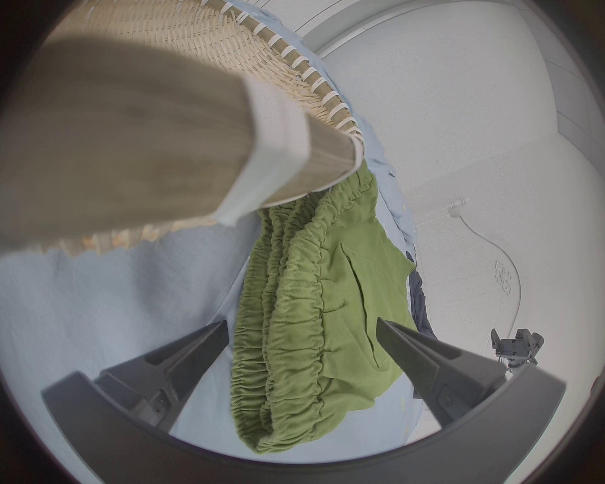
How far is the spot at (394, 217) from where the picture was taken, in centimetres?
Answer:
Approx. 71.2 centimetres.
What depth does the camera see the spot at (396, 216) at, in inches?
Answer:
Approx. 27.6 inches.
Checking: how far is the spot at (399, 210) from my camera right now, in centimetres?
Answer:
Approx. 68.6 centimetres.
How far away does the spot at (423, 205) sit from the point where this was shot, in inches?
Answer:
Approx. 49.7 inches.
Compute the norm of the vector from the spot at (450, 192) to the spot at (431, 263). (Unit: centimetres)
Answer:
Approx. 79.8 centimetres.
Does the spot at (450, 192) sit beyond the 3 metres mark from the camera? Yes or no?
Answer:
No.
